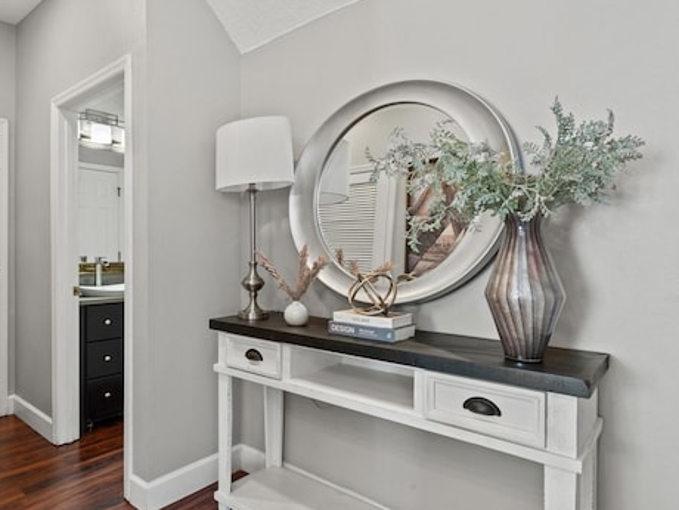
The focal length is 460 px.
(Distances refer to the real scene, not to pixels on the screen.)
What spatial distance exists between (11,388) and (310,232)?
8.28 feet

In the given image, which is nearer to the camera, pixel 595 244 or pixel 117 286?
pixel 595 244

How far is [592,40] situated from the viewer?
57.7 inches

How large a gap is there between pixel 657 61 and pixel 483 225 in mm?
633

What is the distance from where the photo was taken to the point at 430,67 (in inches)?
68.9

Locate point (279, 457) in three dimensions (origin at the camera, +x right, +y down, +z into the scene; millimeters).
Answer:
(-289, 952, 2163)

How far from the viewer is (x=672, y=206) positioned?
4.51ft

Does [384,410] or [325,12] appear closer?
[384,410]

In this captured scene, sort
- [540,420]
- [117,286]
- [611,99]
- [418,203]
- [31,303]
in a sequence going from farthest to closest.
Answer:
[117,286], [31,303], [418,203], [611,99], [540,420]

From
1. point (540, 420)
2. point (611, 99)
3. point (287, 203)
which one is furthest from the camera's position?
point (287, 203)

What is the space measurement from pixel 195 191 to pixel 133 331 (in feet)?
2.32

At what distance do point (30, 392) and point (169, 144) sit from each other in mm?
2014

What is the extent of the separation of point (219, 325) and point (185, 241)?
465mm

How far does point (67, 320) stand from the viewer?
2523mm

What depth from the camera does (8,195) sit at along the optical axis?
115 inches

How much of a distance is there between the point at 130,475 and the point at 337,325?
1252 mm

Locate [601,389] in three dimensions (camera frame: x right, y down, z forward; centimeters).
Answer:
(76, 40, 147)

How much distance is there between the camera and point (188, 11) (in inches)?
82.1

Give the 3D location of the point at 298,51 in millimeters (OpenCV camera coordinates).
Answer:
(-193, -938, 2107)

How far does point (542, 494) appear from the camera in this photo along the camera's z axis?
60.9 inches

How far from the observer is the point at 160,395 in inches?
78.3

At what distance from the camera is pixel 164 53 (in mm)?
1980

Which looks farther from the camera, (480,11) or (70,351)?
(70,351)
